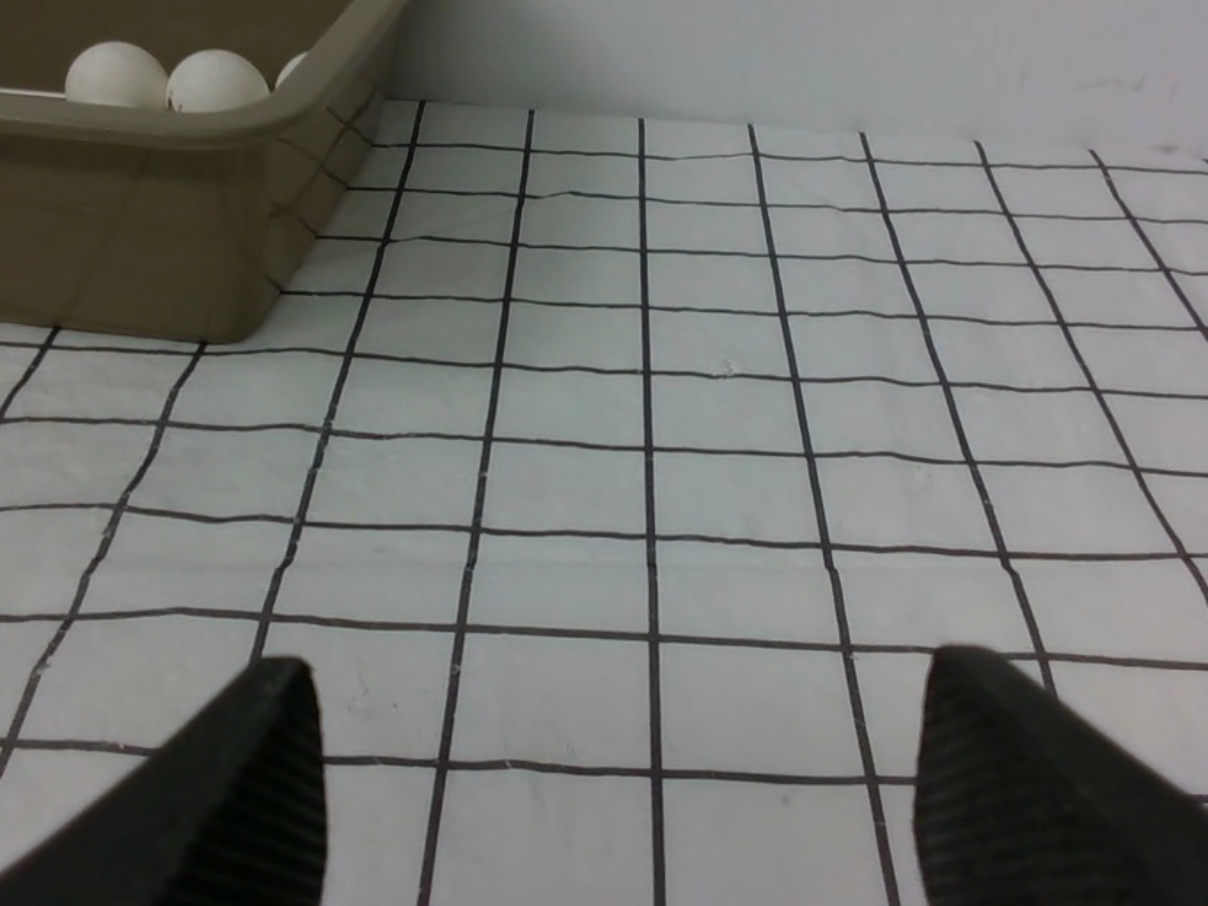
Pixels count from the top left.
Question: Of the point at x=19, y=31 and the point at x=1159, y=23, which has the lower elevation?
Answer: The point at x=19, y=31

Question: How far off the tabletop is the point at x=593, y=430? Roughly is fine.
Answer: 0 cm

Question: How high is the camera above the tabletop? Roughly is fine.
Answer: 24 cm

